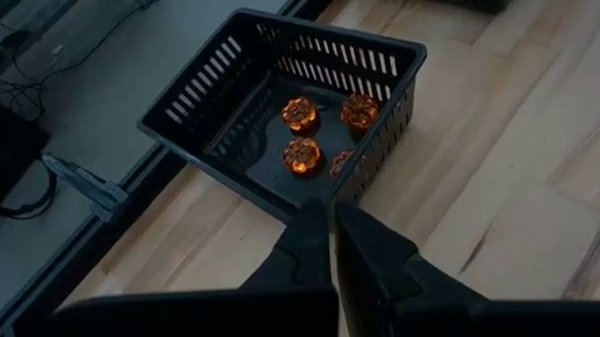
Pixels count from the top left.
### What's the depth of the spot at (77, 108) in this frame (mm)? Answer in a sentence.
The camera is separated from the spot at (77, 108) by 2047 mm.

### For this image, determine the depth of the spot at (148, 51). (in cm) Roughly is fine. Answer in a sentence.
Looking through the camera, the spot at (148, 51) is about 205 cm away.

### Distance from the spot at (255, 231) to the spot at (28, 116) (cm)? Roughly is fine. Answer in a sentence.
Between the spot at (28, 116) and the spot at (255, 231), the distance is 247 cm.

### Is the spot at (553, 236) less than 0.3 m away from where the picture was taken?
Yes

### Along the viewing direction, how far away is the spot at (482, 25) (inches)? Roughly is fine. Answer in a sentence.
The spot at (482, 25) appears at a camera distance of 10 in.

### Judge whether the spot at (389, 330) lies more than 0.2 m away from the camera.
No

